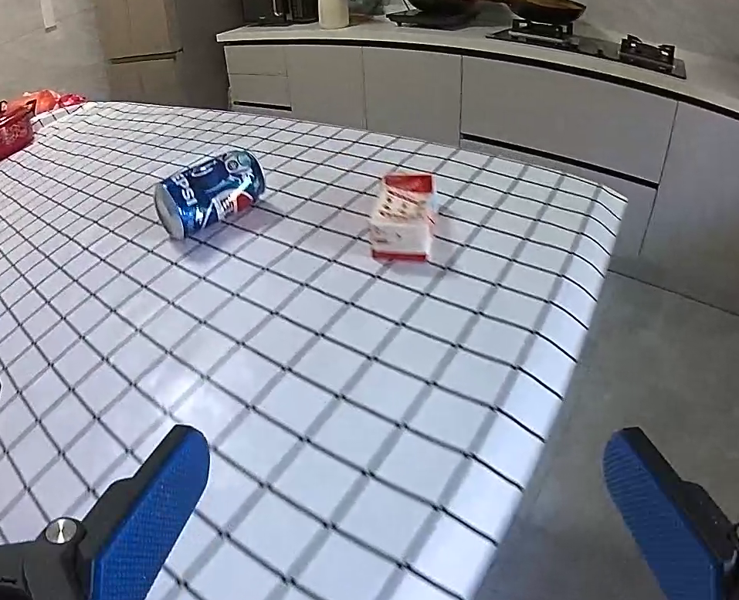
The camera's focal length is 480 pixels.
the surface at (129,75) camera distance ... 2.3 meters
camera-to-surface at (377,166) distance ... 0.5 meters
depth reading for the surface at (540,302) ... 0.4 meters
lens-to-surface at (84,22) distance ... 2.1 meters
farther from lens, the surface at (77,36) or the surface at (531,373) ... The surface at (77,36)
viewer distance to the surface at (247,55) ... 2.0 meters
